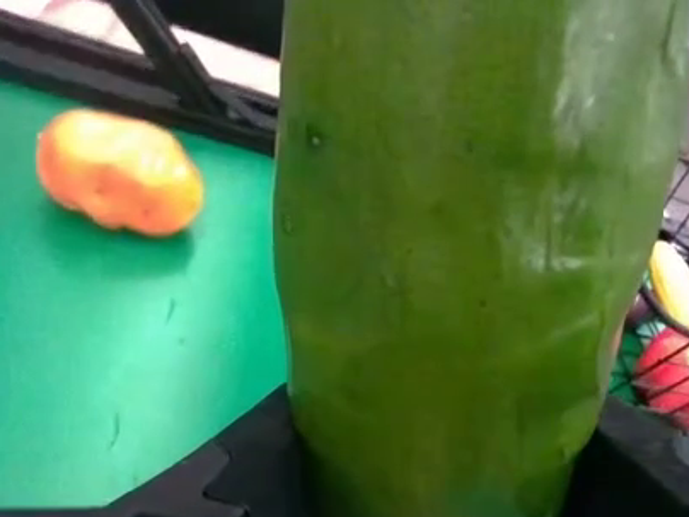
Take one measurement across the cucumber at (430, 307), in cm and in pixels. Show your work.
Physical size ≈ 4.5 cm
Opposite edges: (283, 307), (625, 307)
Apparent size = 625 - 283 = 342 px
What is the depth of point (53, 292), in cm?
29.7
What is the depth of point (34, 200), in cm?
33.9
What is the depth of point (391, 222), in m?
0.062
